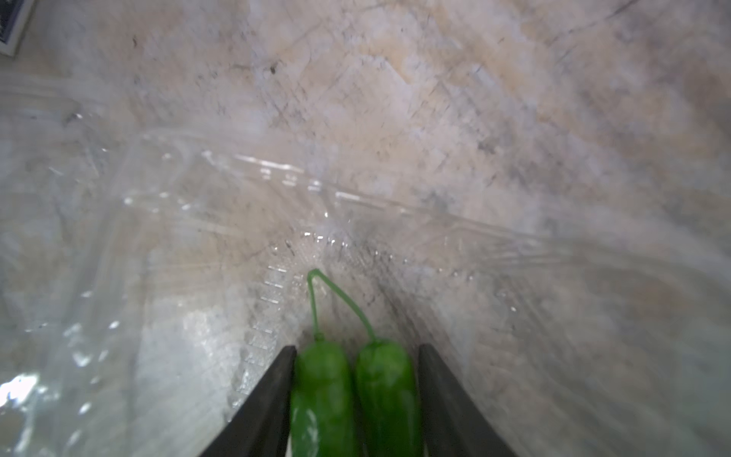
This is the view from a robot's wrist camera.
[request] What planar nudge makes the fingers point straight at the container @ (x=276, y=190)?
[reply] Slide 35 mm to the left and 50 mm up.
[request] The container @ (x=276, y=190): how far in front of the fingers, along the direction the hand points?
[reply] Close to 39 mm.
